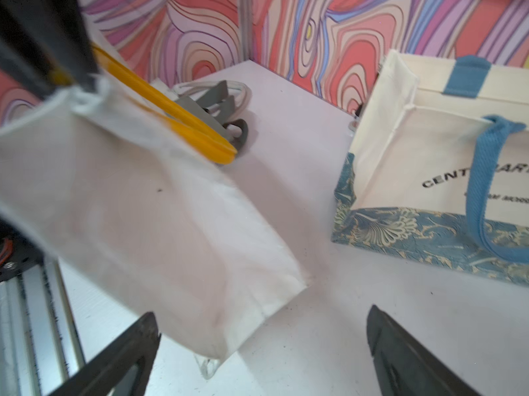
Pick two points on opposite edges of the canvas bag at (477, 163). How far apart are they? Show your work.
True size ≈ 27.1 cm
Opposite edges: (457, 269), (496, 66)
Size in the image = √((496 − 457)² + (269 − 66)²) = 207 px
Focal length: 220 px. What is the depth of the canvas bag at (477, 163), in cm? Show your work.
Distance = focal length × true size ÷ size in the image = 220 × 27.1 ÷ 207 = 28.8 cm
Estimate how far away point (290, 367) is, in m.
0.283
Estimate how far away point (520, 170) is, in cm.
23.9
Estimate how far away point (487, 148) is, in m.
0.192
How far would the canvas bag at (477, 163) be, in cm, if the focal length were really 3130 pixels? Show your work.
Distance = focal length × true size ÷ size in the image = 3130 × 27.1 ÷ 207 = 409.8 cm
